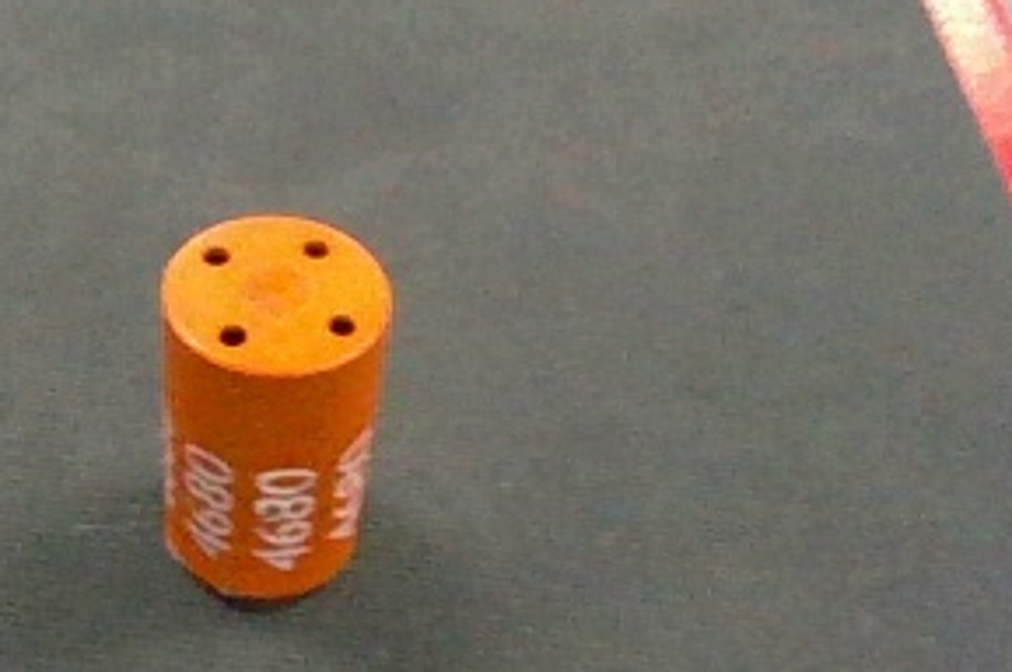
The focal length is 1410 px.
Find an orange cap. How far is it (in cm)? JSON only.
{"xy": [278, 302], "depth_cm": 26.4}
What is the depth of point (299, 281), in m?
0.268
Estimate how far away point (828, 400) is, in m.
0.370
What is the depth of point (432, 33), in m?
0.481
